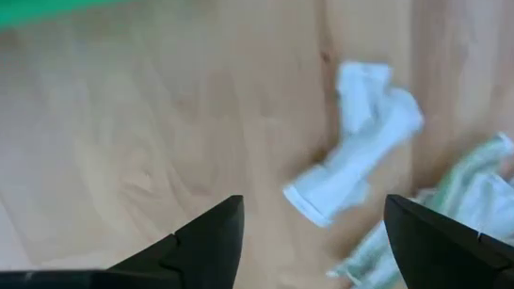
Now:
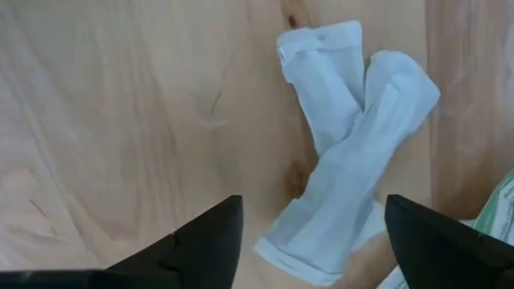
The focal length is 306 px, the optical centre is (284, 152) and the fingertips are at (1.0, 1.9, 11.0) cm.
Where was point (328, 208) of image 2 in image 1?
[340, 175]
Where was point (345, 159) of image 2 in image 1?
[356, 147]
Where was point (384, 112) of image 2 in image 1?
[387, 124]
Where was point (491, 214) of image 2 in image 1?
[450, 186]
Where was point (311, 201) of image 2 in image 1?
[328, 169]
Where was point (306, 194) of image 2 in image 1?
[325, 164]
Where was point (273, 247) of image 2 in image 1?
[296, 192]
